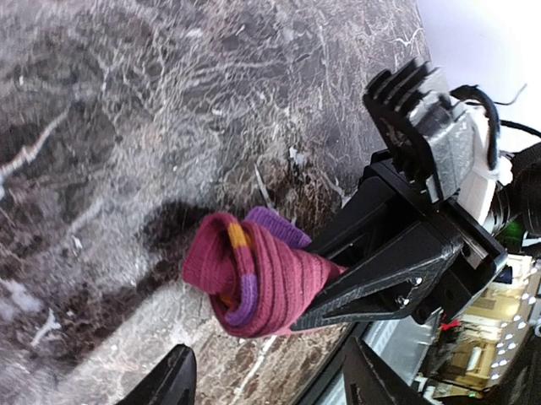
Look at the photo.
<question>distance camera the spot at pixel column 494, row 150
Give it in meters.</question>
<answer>In this image, the depth of the spot at pixel column 494, row 150 is roughly 0.084 m.</answer>
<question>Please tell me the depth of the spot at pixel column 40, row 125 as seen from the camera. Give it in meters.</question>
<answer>The z-distance from the camera to the spot at pixel column 40, row 125 is 0.078 m.</answer>
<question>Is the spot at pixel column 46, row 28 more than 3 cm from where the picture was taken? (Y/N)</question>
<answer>Y</answer>
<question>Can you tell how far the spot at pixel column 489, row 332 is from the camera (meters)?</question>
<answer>The spot at pixel column 489, row 332 sits 2.706 m from the camera.</answer>
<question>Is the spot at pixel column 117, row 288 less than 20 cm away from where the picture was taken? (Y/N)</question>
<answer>Y</answer>
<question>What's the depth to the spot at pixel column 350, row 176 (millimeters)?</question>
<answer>The z-distance from the camera to the spot at pixel column 350, row 176 is 223 mm.</answer>
